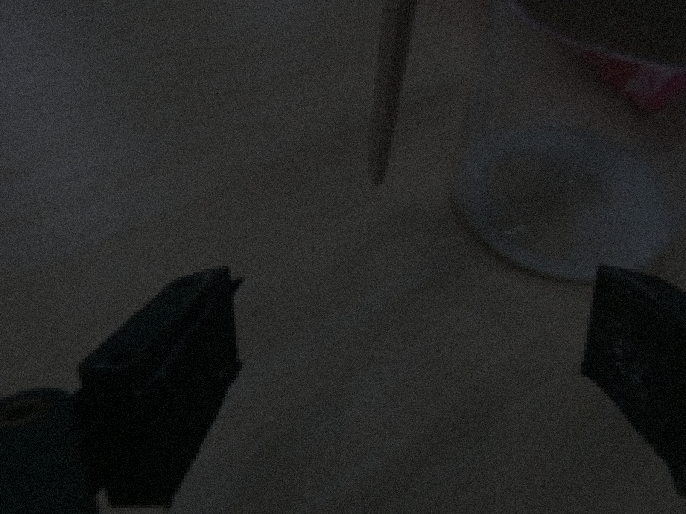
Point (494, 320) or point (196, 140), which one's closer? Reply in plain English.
Pretty sure it's point (494, 320).

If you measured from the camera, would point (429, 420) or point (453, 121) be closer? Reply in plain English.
point (429, 420)

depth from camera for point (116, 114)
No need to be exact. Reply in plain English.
About 21 cm from the camera.

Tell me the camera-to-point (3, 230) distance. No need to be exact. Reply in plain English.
It's 17 cm away.

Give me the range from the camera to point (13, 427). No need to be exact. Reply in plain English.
Estimated at 6 cm.

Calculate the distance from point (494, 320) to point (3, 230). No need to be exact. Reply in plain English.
The distance is about 17 cm.

